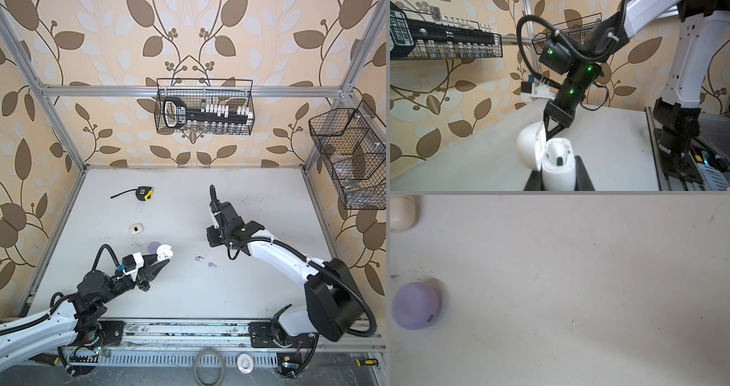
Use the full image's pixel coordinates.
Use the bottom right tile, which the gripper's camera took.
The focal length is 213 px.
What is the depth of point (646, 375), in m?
0.20
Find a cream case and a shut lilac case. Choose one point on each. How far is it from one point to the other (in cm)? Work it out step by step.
Cream case: pixel (393, 211), depth ≈ 25.9 cm
Shut lilac case: pixel (415, 304), depth ≈ 23.9 cm
Difference in the image plane ≈ 11.5 cm
Depth difference = 25.9 - 23.9 = 2.0 cm
Straight-line distance = √(difference in the image plane² + depth difference²) = √(11.5² + 2.0²) = 11.7 cm
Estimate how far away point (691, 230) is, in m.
0.21
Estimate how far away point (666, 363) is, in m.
0.20
